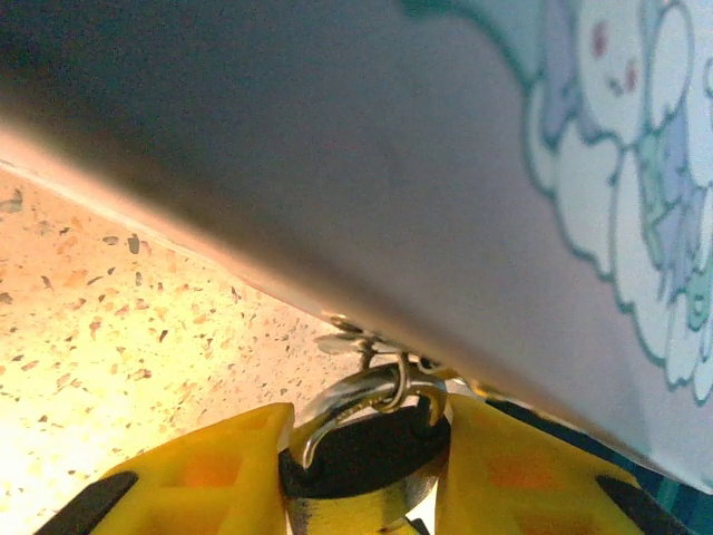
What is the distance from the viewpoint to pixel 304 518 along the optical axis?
7.5 cm

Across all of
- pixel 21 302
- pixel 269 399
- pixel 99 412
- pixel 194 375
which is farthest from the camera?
pixel 269 399

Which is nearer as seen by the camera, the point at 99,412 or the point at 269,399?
the point at 99,412

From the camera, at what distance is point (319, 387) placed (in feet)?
0.670

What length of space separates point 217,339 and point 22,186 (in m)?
0.072

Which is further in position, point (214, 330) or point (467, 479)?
point (214, 330)

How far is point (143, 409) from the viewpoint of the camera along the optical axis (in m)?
0.123

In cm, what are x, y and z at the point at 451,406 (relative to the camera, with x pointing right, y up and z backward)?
(1.8, -2.6, -8.2)

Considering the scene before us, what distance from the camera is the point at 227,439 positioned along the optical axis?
0.073 m

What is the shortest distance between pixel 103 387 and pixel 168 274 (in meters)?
0.033

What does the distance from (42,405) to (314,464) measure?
0.070 meters

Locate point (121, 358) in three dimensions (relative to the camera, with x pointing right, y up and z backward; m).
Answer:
(-0.061, -0.024, -0.113)

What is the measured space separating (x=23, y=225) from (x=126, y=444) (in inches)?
2.74

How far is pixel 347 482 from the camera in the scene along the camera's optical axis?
2.89 inches

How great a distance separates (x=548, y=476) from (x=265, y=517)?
1.63 inches

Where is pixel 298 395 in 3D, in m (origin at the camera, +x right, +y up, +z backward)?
(-0.026, -0.056, -0.190)

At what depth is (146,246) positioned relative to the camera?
0.356 ft

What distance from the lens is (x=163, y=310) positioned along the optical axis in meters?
0.119

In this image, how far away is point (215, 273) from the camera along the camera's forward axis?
130 millimetres

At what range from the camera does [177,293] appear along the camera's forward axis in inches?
4.76

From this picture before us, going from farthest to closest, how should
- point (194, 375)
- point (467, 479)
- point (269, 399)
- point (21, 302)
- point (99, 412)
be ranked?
point (269, 399), point (194, 375), point (99, 412), point (21, 302), point (467, 479)

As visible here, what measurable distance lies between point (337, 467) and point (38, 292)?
0.072m

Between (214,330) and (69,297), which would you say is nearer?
(69,297)
